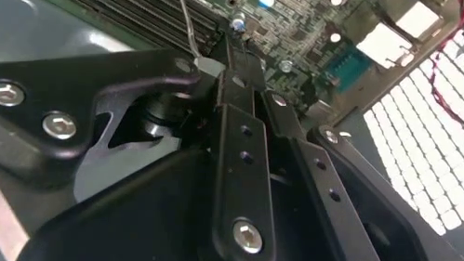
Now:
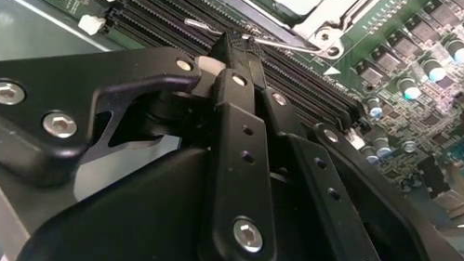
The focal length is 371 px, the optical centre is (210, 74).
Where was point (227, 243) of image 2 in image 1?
on the gripper
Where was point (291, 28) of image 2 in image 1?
out of view
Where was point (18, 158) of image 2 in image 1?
on the gripper
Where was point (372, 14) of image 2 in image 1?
out of view
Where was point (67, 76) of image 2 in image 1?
on the gripper
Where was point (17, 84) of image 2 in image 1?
on the gripper
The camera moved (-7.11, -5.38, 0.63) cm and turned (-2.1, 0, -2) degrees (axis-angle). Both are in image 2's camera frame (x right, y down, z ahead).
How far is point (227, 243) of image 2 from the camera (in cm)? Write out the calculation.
Same point in image 1: it moves with the camera, so can't triangulate
Depth by eye ≈ 5.9 cm
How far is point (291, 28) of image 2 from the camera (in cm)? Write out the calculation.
Same point in image 1: out of view, so can't triangulate
Depth by eye ≈ 17.2 cm
